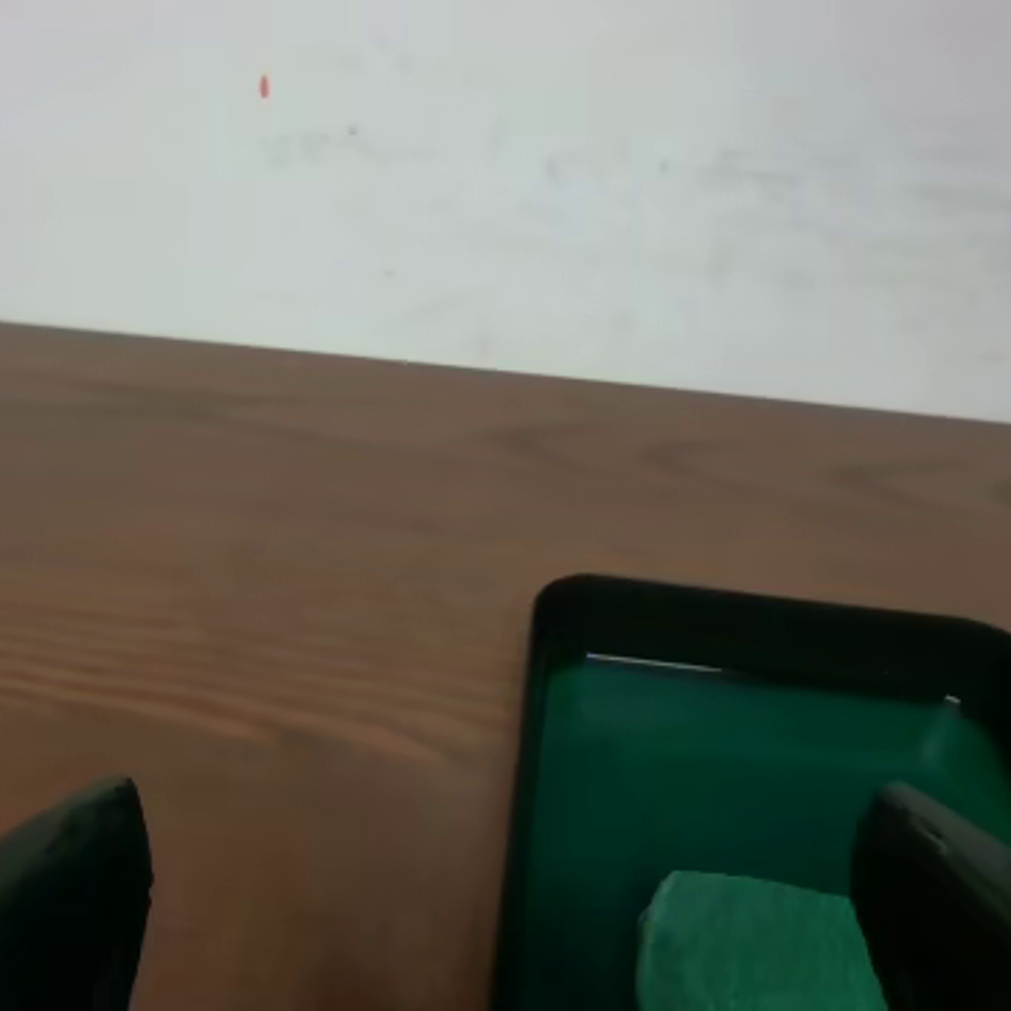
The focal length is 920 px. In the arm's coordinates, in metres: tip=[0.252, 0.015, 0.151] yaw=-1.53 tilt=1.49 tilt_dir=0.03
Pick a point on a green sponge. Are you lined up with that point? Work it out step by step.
Green sponge: pixel (751, 942)
Spot straight below the gripper: below the picture
Error right in the picture: about 0.077 m
Error up in the picture: about 0.080 m
Picture right, in the arm's axes = (cos(yaw), sin(yaw)) = (cos(-1.53), sin(-1.53)) = (0.041, -0.999)
Picture up, in the arm's axes = (-sin(yaw), cos(yaw)) = (0.999, 0.041)
Move = error right * picture right + error up * picture up = 0.077 * (0.041, -0.999) + 0.080 * (0.999, 0.041) = (0.083, -0.074) m
New position = tip + move = (0.252, 0.015) + (0.083, -0.074) = (0.335, -0.059) m
Distance to move = sqrt(0.083^2 + (-0.074)^2) = 0.111 m
Lined up (within 0.02 m)? 0.111 >= 0.02, so no
